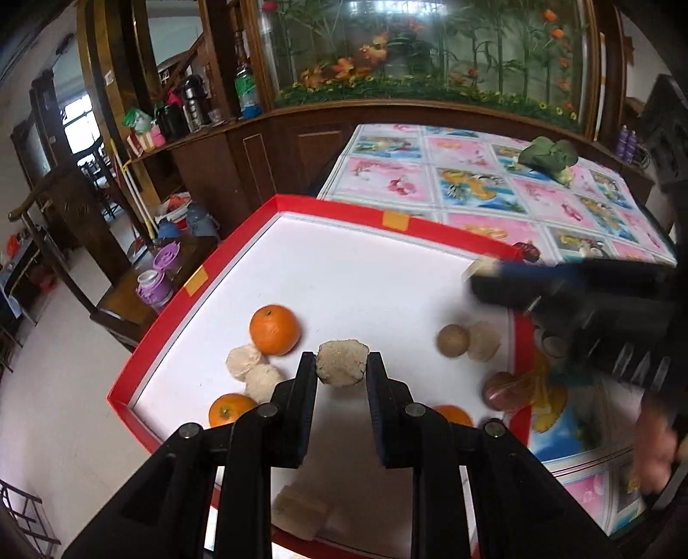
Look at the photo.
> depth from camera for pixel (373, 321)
Around 19.1 cm
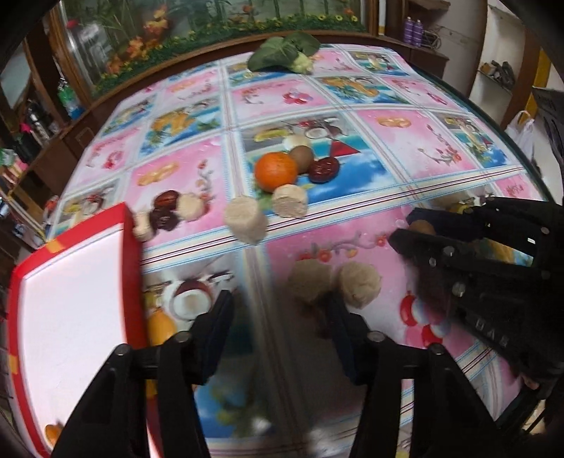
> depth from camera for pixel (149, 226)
Around 15.4 cm
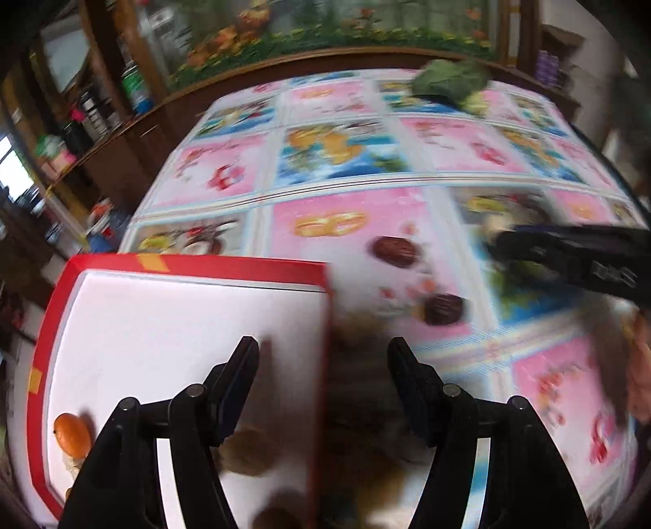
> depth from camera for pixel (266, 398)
Around 11.7 cm
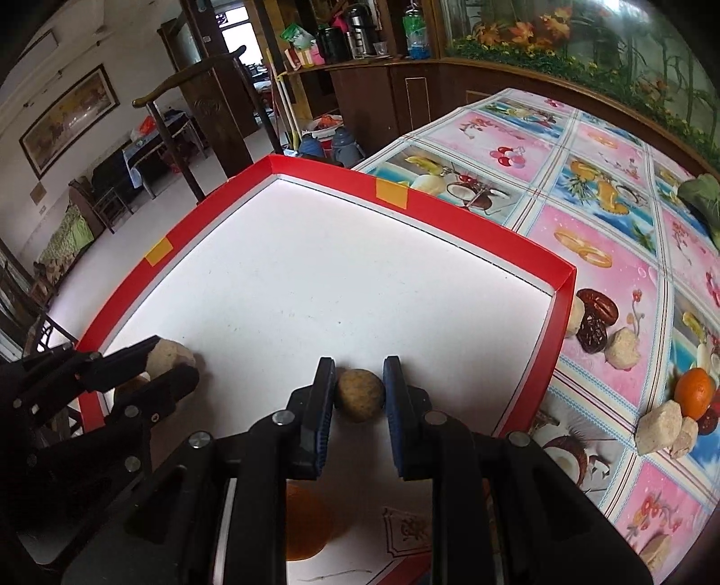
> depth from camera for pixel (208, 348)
Around 15.0 cm
